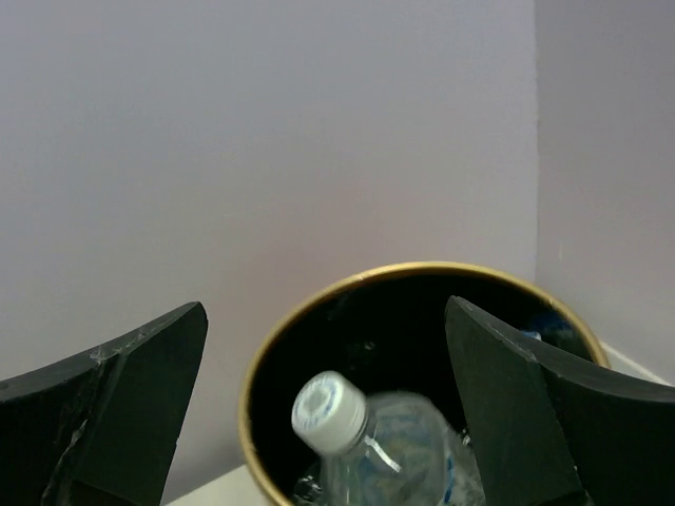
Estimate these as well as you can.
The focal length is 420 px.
Between the spot at (x=560, y=135) and the spot at (x=327, y=44), the one more in the foreground is the spot at (x=327, y=44).
From where the picture was taken, the spot at (x=174, y=420) is about 12.1 cm away.
The spot at (x=554, y=436) sits 7.4 cm from the camera.
